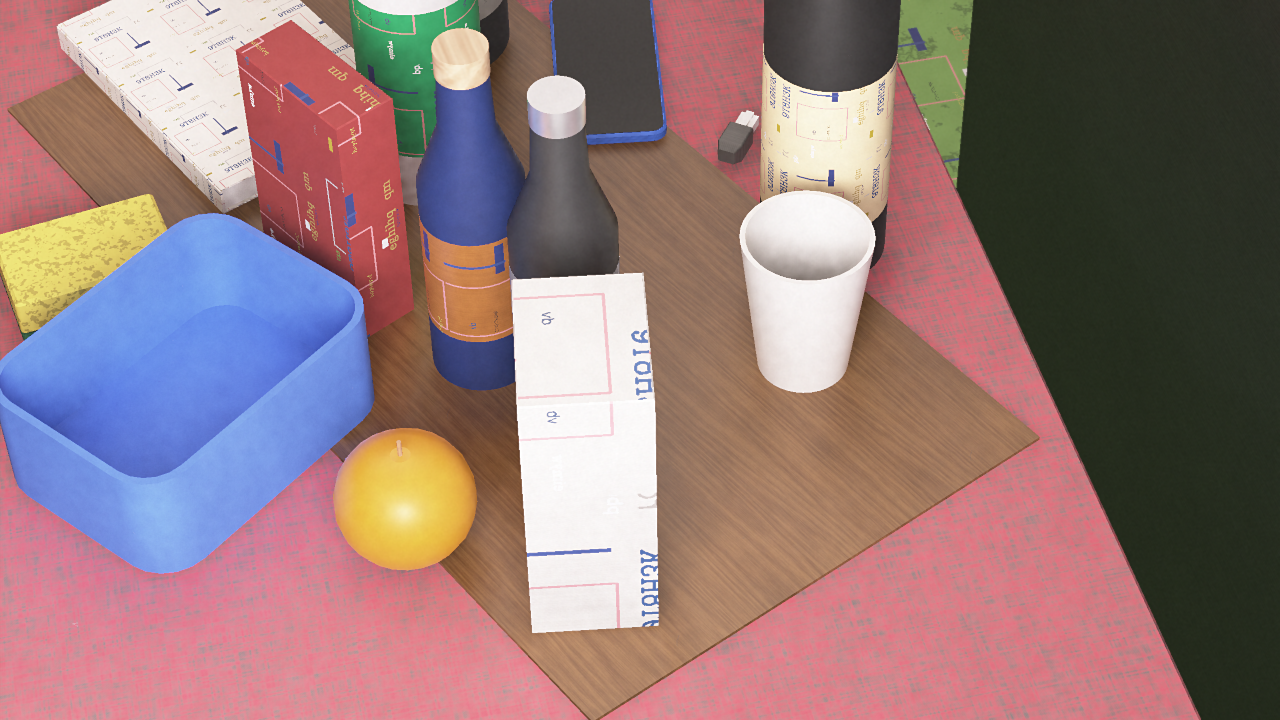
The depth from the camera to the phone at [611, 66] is 1.8 metres.
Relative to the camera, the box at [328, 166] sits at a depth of 1.6 metres.
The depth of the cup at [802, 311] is 1.5 metres.
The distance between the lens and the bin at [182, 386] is 1.6 metres.
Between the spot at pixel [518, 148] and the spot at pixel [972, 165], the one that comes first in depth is the spot at pixel [518, 148].
